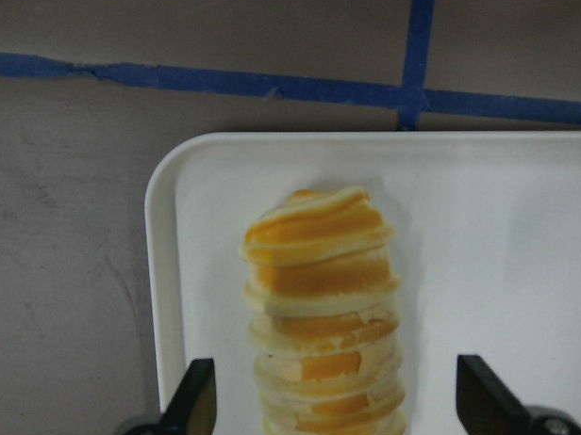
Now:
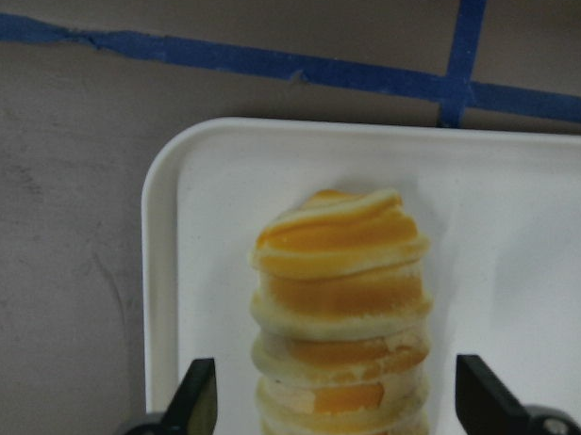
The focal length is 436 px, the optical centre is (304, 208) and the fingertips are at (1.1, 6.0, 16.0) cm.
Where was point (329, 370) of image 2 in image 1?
[312, 342]
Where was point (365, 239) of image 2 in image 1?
[336, 229]
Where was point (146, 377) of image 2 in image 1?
[157, 362]
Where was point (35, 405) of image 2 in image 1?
[60, 394]
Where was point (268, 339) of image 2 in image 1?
[259, 320]
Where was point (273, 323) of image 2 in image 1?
[262, 305]
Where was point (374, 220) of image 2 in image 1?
[344, 213]
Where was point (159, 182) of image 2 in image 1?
[159, 191]
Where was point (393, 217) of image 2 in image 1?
[360, 209]
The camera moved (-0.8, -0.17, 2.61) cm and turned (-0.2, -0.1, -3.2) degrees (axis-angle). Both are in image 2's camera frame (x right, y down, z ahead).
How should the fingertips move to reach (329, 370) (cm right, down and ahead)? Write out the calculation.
In image 1: (312, 342)
Lens distortion: small
Corrected for the turn = (312, 342) rotated by (0.2, 0.1, 3.2) degrees = (305, 341)
Parallax in y = 341 - 370 = -29 px
Pixels from centre = 341 - 208 = 133 px
Depth = (focal length * move down - pixels from centre * move ahead) / parallax = (436 * (-0.17) - 133 * 2.61) / (-29) = (-74.12 - 347.13) / (-29) = -421.25 / (-29) = 14.5 cm
Right of the camera = (x - centre x) * depth / focal length = (329 - 304) * 14.5 / 436 = 0.8 cm
Down from the camera = (y - centre y) * depth / focal length = (370 - 208) * 14.5 / 436 = 5.4 cm
From the fingertips = (right, down, depth) - fingertips = (0.8, 5.4, 14.5) - (1.1, 6.0, 16.0) = (-0.3, -0.6, -1.5) cm
If I closed now, would that point be between the fingertips? yes
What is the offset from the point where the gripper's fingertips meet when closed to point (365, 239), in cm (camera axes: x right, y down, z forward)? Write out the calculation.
In image 1: (336, 229)
Lens distortion: small
Corrected for the turn = (336, 229) rotated by (0.2, 0.1, 3.2) degrees = (336, 229)
Parallax in x = 336 - 365 = -29 px
Pixels from centre = 336 - 304 = 32 px
Depth = (focal length * move right - pixels from centre * move ahead) / parallax = (436 * (-0.8) - 32 * 2.61) / (-29) = (-348.8 - 83.52) / (-29) = -432.32 / (-29) = 14.9 cm
Right of the camera = (x - centre x) * depth / focal length = (365 - 304) * 14.9 / 436 = 2.1 cm
Down from the camera = (y - centre y) * depth / focal length = (239 - 208) * 14.9 / 436 = 1.1 cm
From the fingertips = (right, down, depth) - fingertips = (2.1, 1.1, 14.9) - (1.1, 6.0, 16.0) = (1.0, -4.9, -1.1) cm
If I closed now, would that point be between the fingertips? no
